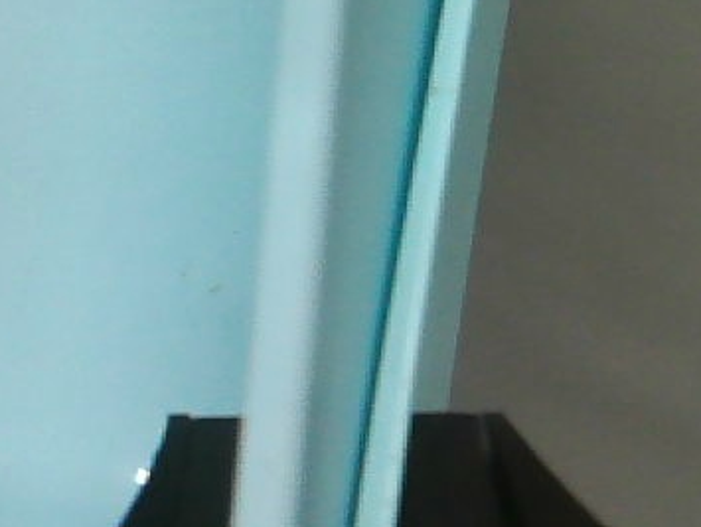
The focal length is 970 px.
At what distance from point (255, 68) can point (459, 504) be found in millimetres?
145

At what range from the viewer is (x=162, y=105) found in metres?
0.21

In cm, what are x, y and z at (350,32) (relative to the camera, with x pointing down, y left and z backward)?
(-2.0, 0.0, -8.3)

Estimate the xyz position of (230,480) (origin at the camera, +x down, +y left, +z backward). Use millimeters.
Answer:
(21, 12, -96)

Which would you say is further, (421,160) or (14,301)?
(14,301)

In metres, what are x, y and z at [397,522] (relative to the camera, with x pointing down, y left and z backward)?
(0.023, -0.004, -0.090)

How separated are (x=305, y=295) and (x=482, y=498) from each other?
3.0 cm

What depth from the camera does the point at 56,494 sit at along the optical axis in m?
0.22

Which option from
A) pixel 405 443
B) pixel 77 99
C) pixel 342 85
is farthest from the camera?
pixel 77 99

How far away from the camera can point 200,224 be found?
0.22 metres

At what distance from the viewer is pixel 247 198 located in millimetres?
226

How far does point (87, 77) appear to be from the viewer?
211mm

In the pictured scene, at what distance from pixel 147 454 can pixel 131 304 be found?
3.6cm

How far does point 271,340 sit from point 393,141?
0.04 meters

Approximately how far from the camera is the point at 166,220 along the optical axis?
0.709 ft

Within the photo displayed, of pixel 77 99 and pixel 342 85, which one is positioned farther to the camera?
pixel 77 99

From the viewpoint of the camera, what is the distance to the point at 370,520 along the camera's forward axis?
0.298ft

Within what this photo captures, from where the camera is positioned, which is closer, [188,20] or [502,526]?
[502,526]

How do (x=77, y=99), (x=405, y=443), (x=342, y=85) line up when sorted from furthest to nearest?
(x=77, y=99), (x=405, y=443), (x=342, y=85)

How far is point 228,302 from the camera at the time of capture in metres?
0.23

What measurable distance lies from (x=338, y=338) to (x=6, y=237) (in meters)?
0.14

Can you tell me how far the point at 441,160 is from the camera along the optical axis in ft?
0.42

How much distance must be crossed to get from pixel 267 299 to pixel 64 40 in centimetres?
14.8
